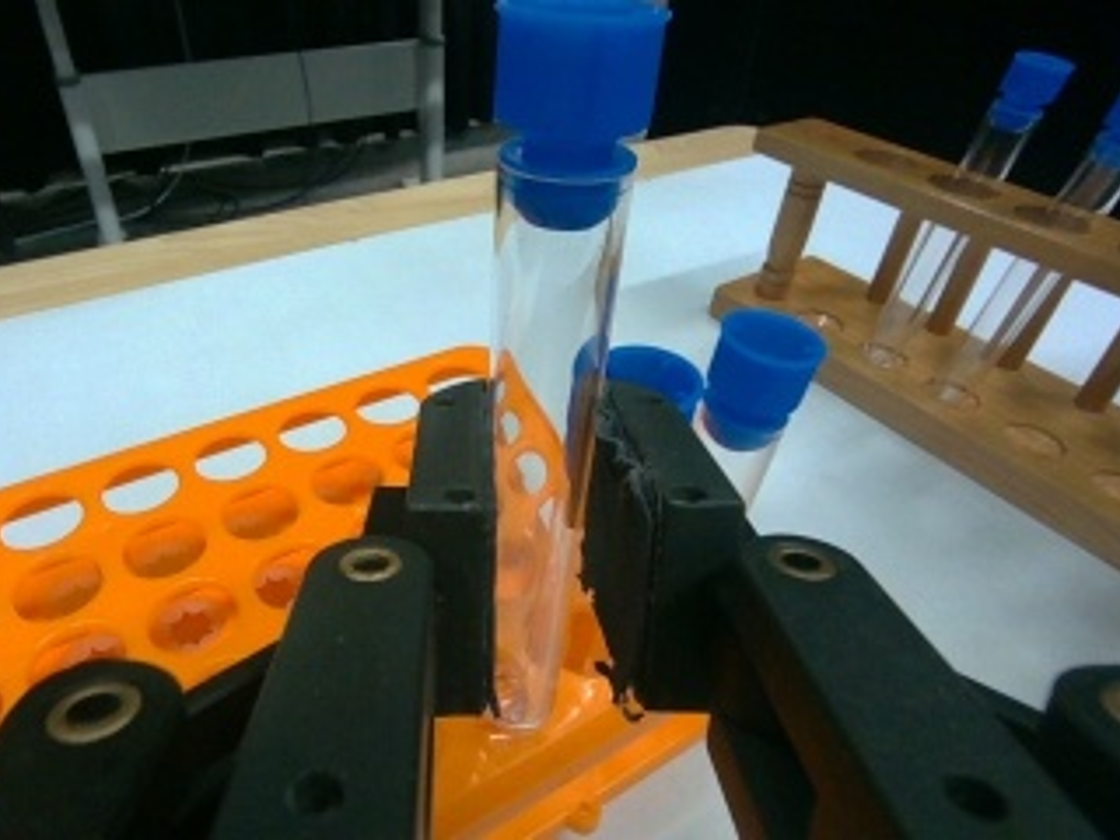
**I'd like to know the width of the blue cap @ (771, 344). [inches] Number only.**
0.6

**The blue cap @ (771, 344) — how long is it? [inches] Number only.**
0.9

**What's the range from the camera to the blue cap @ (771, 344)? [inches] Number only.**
4.6

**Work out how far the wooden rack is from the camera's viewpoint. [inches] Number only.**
9.9

